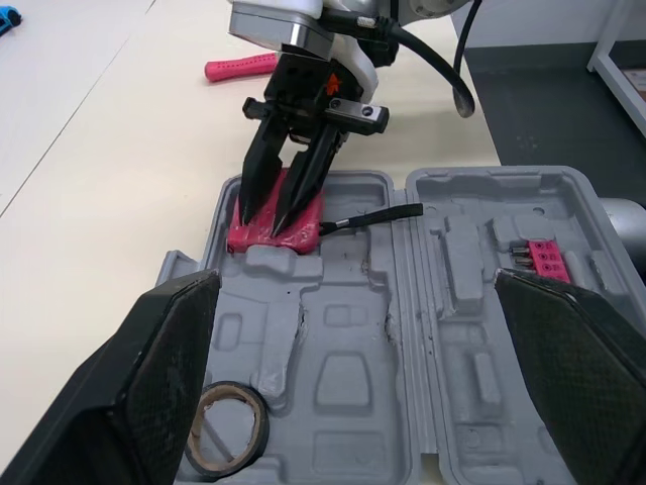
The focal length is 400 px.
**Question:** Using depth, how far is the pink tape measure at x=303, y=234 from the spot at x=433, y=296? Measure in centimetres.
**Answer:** Approximately 9 centimetres.

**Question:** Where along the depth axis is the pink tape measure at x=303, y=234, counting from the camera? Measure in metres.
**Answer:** 0.25 metres or so.

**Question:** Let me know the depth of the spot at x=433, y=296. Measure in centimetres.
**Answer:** I'd estimate 22 centimetres.

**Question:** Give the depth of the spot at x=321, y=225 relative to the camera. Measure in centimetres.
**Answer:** The depth is 26 centimetres.

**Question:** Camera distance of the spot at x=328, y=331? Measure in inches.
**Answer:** About 9 inches from the camera.

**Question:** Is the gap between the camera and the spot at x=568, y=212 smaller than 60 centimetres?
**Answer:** Yes

